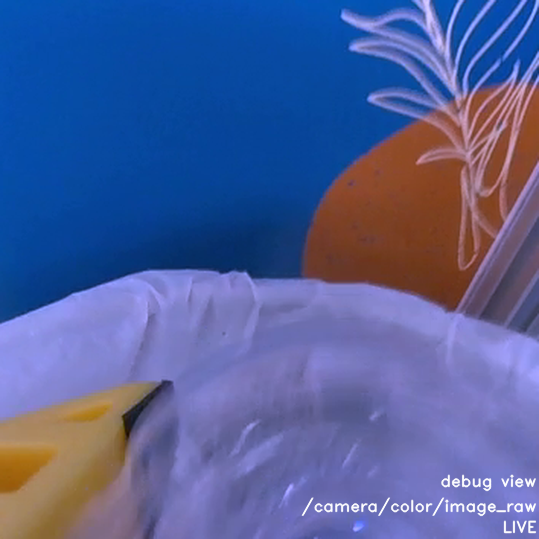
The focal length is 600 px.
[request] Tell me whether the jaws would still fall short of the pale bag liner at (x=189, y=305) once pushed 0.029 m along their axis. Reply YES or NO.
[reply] YES
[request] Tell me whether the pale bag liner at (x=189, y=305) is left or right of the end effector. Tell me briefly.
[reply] Relative to my fingers, the pale bag liner at (x=189, y=305) is on my left.
